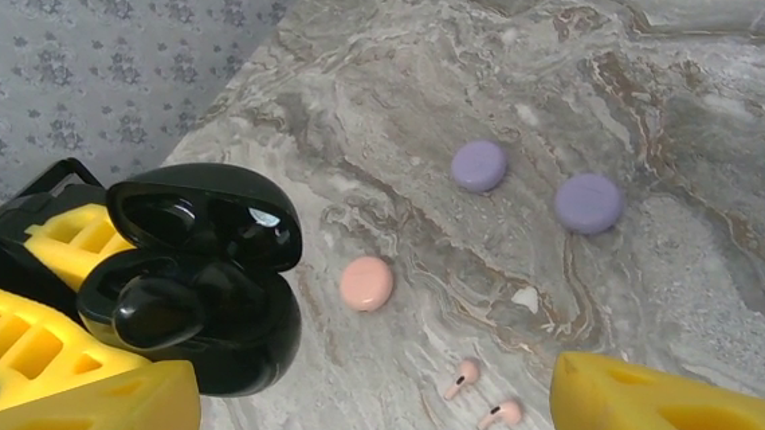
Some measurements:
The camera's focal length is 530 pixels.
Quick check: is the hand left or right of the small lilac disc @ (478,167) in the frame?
left
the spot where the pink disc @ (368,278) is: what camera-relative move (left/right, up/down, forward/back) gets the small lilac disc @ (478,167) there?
left: 0.097 metres, down: 0.096 metres, back: 0.011 metres
